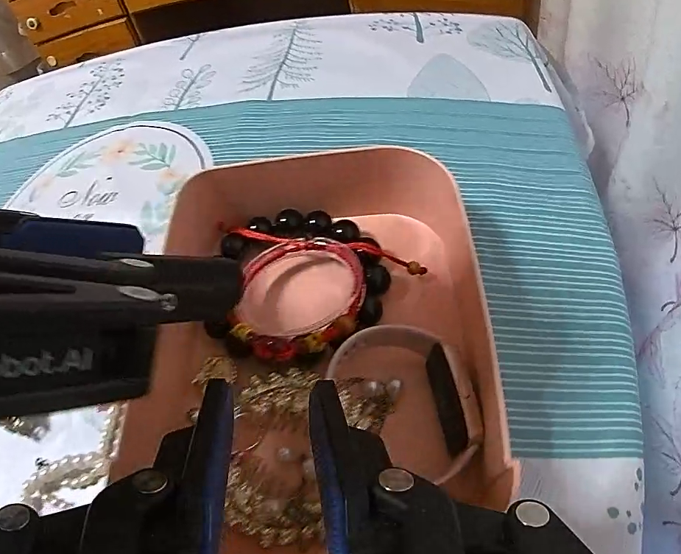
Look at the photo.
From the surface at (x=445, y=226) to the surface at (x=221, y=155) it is 0.162 m.
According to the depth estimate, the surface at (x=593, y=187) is 0.242 m from the camera.
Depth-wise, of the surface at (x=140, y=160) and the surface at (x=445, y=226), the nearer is the surface at (x=445, y=226).
